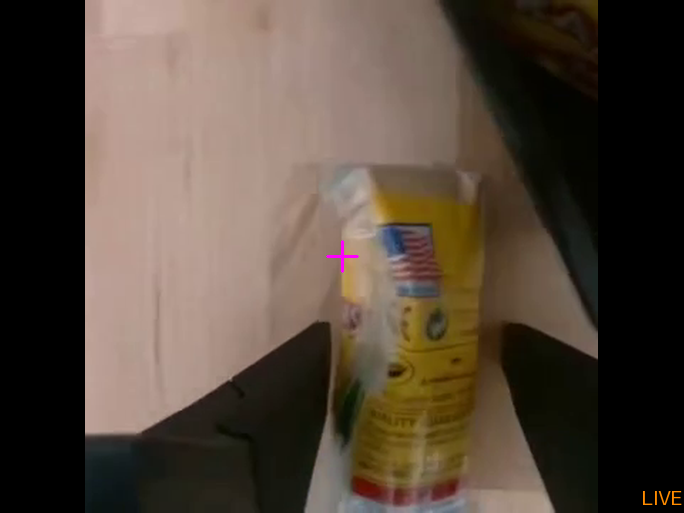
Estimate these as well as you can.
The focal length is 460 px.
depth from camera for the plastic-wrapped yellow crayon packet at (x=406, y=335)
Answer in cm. roughly 8.7 centimeters
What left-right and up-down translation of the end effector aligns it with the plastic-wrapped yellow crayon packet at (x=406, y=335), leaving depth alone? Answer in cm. left: 0.6 centimeters; up: 1.2 centimeters
